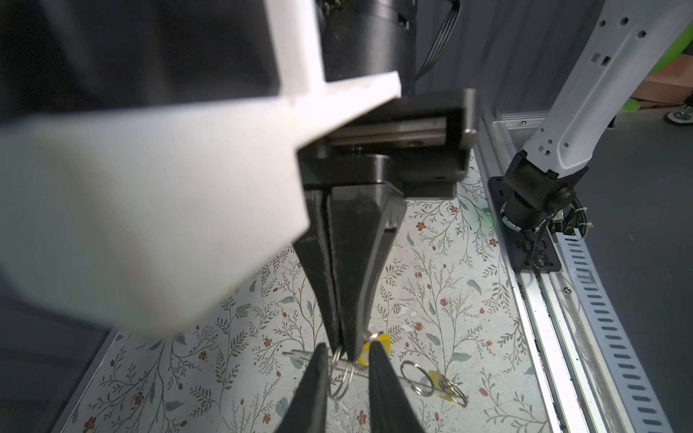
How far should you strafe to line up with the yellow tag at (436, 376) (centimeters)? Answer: right 13.2 cm
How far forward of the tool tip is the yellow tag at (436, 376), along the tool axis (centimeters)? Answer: ~15.2 cm
